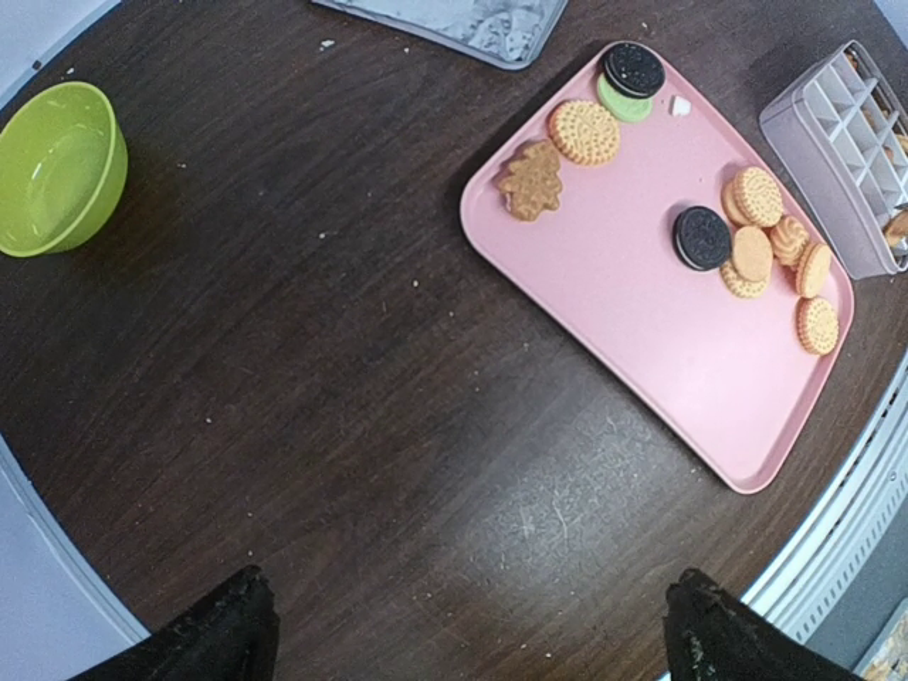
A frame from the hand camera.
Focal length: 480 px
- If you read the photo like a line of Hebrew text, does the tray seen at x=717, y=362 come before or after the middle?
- before
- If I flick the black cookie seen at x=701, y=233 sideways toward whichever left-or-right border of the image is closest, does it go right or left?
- right
